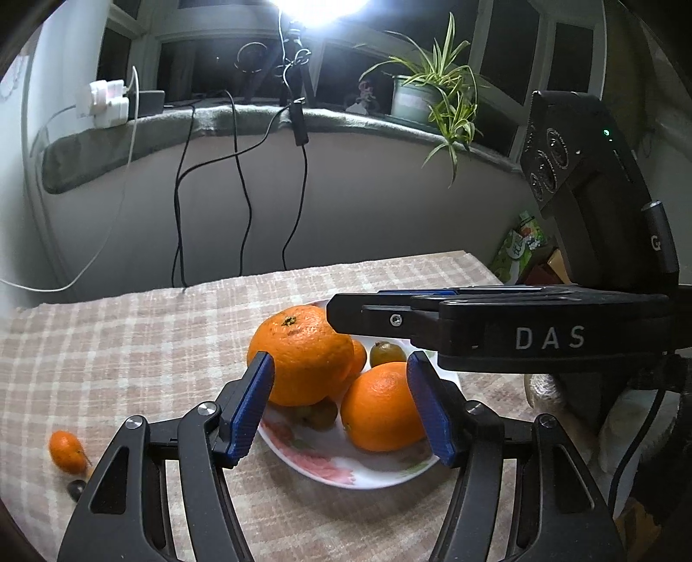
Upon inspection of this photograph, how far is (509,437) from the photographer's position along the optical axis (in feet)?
0.202

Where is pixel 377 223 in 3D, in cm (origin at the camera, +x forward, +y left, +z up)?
(52.4, -7.4, 13.0)

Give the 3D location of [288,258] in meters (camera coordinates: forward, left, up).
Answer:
(0.496, 0.099, 0.055)

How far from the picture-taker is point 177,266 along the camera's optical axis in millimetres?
390

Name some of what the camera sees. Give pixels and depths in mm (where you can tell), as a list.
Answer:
- green packet [518,246]: 706 mm
- small tangerine [67,450]
- brownish-green fruit [386,352]: 225 mm
- potted plant [433,99]: 413 mm
- checked cloth [107,346]
- dark small fruit [77,488]

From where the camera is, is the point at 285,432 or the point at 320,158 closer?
the point at 285,432

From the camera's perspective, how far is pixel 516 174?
58.2cm

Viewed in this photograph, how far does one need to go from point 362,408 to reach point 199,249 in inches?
15.11

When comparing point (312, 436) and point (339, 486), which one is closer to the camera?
point (339, 486)

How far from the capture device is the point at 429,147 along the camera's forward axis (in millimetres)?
450

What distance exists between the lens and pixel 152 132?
25.7 cm

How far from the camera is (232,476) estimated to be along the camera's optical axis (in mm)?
147

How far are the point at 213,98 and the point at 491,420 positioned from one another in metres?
0.481

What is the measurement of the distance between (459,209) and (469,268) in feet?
0.751

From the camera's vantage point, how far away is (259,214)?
16.47 inches

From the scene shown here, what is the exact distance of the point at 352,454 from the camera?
16.7 centimetres

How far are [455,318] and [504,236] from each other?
86.0 centimetres

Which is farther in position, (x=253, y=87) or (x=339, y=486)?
(x=253, y=87)
